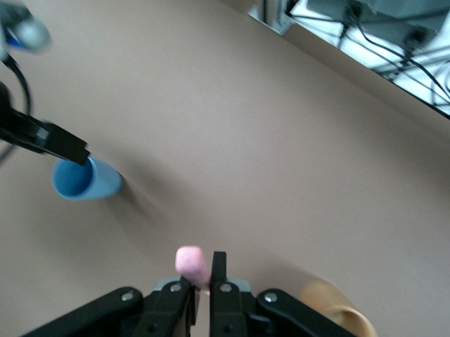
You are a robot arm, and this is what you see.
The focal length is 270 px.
Input: To reach the pink chopstick located at 191,265 starting at the brown cork-like cup located at 337,309, which would be the wrong way to move in the image, left or right?
Output: Right.
Input: Which way could the pink chopstick located at 191,265 slide in the image and risk hitting the brown cork-like cup located at 337,309, left or right?
Output: Right.
Input: If the two objects were actually the same size, which would look smaller in the image, the pink chopstick located at 191,265 or the brown cork-like cup located at 337,309?
Output: The brown cork-like cup.
